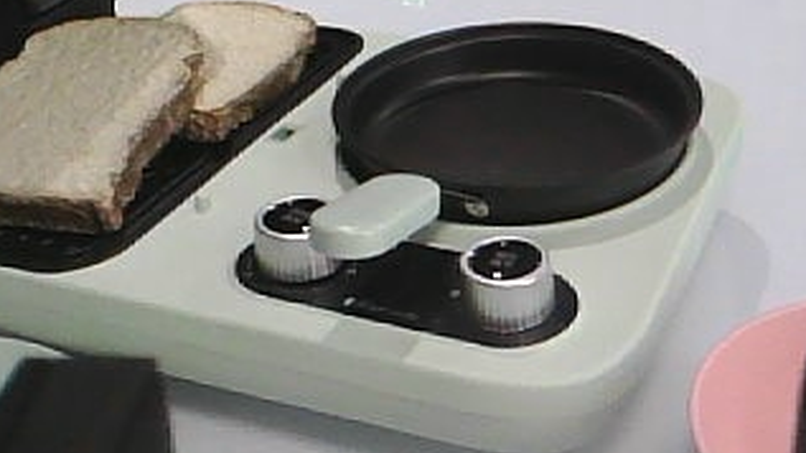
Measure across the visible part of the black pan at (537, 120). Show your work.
Physical size ≈ 15.5 cm
Edges: (336, 123), (695, 123)
Apparent size = 695 − 336 = 359 px
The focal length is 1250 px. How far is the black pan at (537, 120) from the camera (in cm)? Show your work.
Distance = focal length × physical size / apparent size = 1250 × 15.5 / 359 = 54.0 cm
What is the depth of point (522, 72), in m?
0.619
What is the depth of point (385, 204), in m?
0.436
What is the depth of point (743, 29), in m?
0.809
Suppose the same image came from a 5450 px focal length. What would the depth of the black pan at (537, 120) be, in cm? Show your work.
Distance = focal length × physical size / apparent size = 5450 × 15.5 / 359 = 235.3 cm
